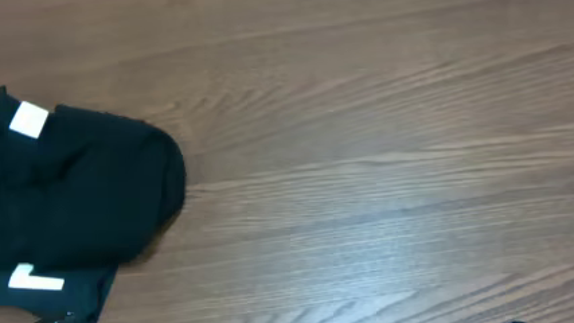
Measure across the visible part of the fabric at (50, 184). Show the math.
Physical size ≈ 16.5 cm
Endpoints: (31, 262), (69, 108)
Size in the image = √((69 − 31)² + (262 − 108)²) = 159 px
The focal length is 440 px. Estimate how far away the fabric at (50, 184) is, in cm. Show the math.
Depth = focal length × physical size ÷ size in the image = 440 × 16.5 ÷ 159 = 45.7 cm
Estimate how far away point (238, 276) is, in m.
0.472
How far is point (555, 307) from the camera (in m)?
0.447
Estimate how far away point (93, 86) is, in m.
0.581
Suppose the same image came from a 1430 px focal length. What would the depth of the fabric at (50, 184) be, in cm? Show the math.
Depth = focal length × physical size ÷ size in the image = 1430 × 16.5 ÷ 159 = 148.4 cm
